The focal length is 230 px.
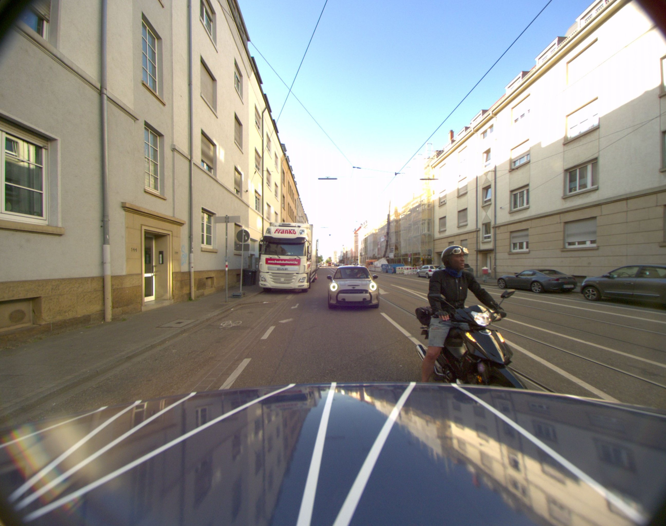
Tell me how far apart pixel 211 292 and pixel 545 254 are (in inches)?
805

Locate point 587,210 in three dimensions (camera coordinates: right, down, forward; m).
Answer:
(14.17, -3.07, 13.09)

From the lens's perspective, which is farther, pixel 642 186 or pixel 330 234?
pixel 330 234

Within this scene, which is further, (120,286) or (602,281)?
(602,281)

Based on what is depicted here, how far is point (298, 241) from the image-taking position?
11644 mm

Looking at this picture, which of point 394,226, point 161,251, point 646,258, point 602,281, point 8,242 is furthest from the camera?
point 394,226

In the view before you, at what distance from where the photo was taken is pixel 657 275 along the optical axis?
7955 mm

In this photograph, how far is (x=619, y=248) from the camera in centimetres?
1170

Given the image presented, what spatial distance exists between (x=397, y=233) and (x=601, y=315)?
129 ft

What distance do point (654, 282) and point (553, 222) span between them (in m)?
8.59

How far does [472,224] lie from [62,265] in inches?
1063

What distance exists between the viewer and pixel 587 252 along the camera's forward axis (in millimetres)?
13091

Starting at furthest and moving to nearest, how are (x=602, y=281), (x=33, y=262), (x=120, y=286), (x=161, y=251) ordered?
(x=602, y=281)
(x=161, y=251)
(x=120, y=286)
(x=33, y=262)

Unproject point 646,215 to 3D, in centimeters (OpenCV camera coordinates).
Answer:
(1429, -227, 1069)

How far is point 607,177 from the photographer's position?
12.2 metres

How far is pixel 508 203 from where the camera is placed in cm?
1874

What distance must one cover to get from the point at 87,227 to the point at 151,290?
3125mm

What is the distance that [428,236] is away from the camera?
31.7 meters

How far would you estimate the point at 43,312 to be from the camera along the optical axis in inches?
172

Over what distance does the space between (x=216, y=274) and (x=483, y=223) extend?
22564 millimetres

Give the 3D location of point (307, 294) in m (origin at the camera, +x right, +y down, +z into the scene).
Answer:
(-1.45, 1.56, 12.77)

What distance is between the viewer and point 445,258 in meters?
28.3

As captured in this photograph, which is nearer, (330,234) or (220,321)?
(220,321)
